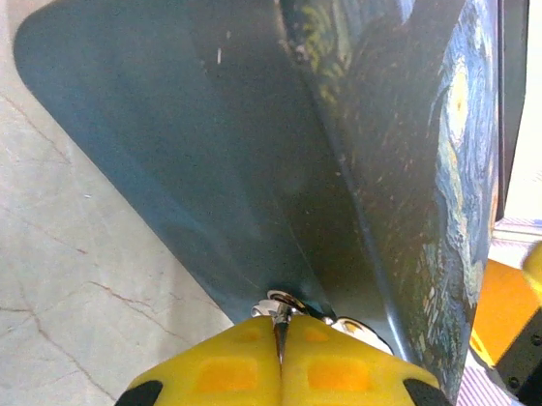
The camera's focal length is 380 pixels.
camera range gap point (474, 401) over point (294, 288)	59.9 cm.
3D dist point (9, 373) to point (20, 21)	7.9 cm.
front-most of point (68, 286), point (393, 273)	Point (393, 273).
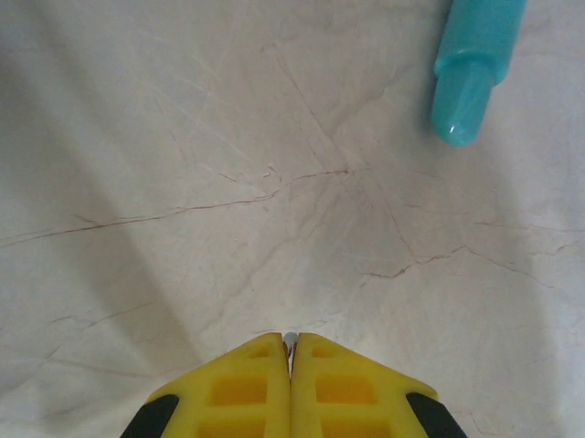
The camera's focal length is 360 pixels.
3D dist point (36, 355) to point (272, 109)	11.0 cm.
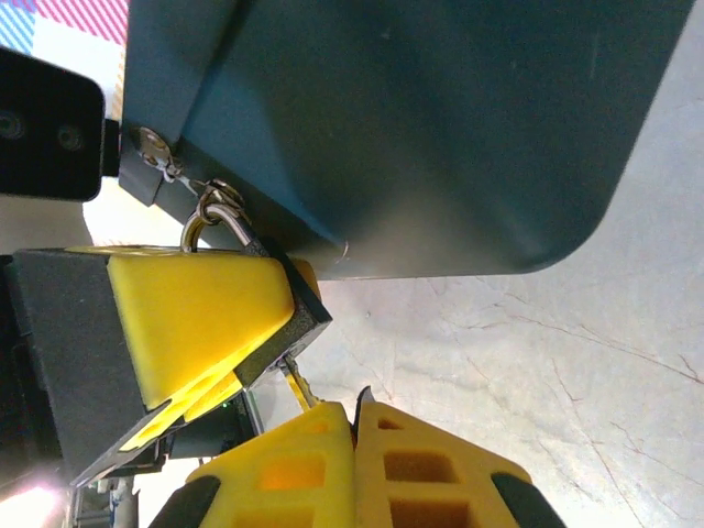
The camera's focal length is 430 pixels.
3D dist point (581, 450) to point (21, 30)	65.4 cm.
